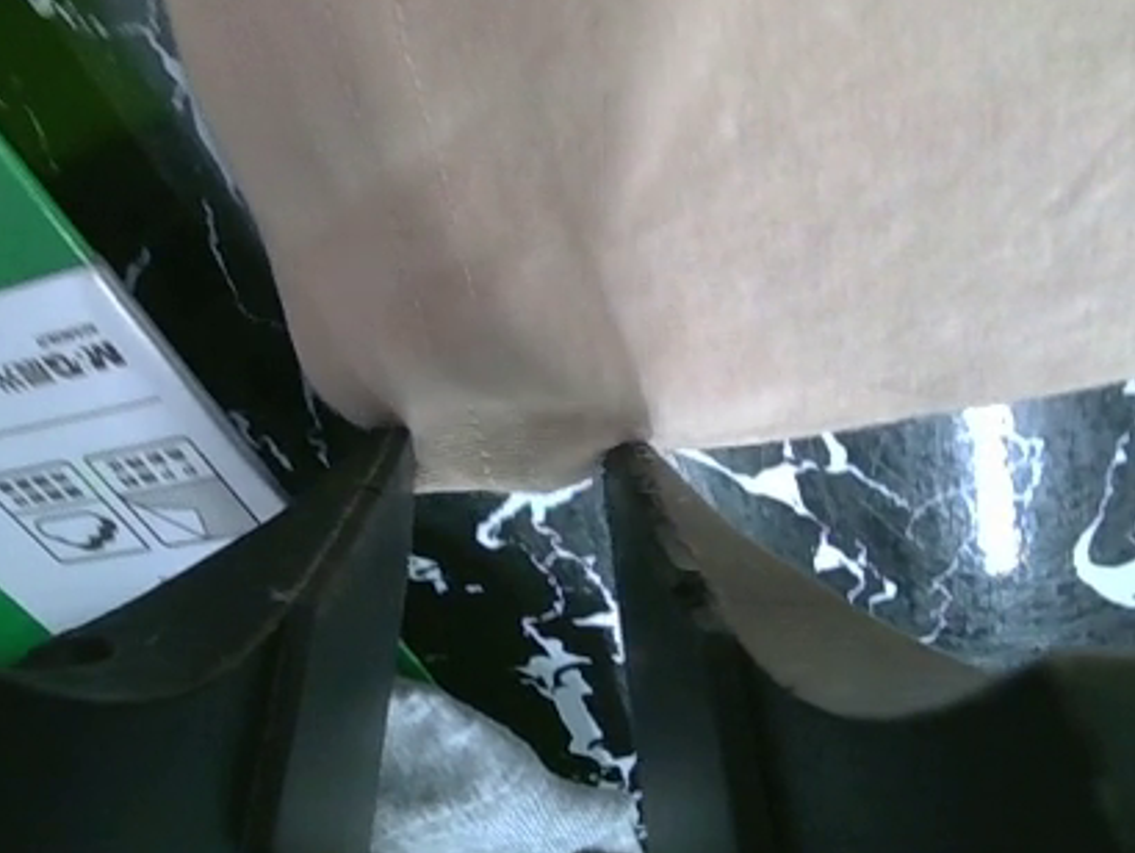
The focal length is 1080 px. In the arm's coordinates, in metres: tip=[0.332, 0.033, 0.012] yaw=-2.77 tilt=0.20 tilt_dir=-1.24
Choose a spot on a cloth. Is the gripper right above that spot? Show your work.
Cloth: pixel (757, 42)
Spot straight below the gripper: (505, 457)
Error right in the picture ≈ 0.026 m
Error up in the picture ≈ 0.062 m
Picture right, in the arm's axes = (cos(yaw), sin(yaw)) = (cos(-2.77), sin(-2.77)) = (-0.932, -0.363)
Picture up, in the arm's axes = (-sin(yaw), cos(yaw)) = (0.363, -0.932)
Move = error right × picture right + error up × picture up = 0.026 × (-0.932, -0.363) + 0.062 × (0.363, -0.932) = (-0.002, -0.067) m
Target = tip + move = (0.332, 0.033) + (-0.002, -0.067) = (0.330, -0.034) m
Distance to move = √((-0.002)² + (-0.067)²) = 0.067 m
Lined up (within 0.02 m)? 0.067 ≥ 0.02, so no
